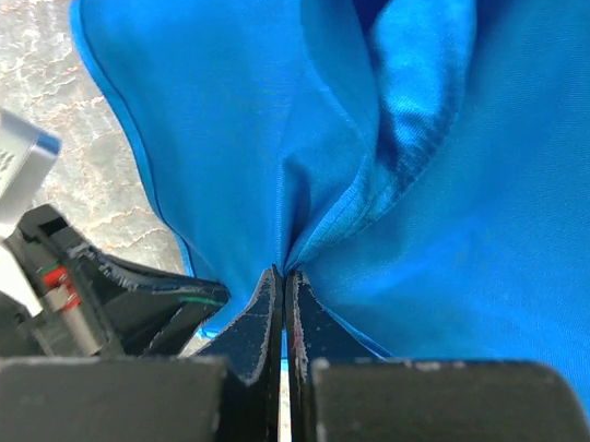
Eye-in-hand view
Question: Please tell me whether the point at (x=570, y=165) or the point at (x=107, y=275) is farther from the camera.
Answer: The point at (x=107, y=275).

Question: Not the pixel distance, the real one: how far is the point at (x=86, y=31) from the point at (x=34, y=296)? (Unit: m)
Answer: Approximately 0.126m.

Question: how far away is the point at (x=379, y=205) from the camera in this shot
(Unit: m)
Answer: Approximately 0.173m.

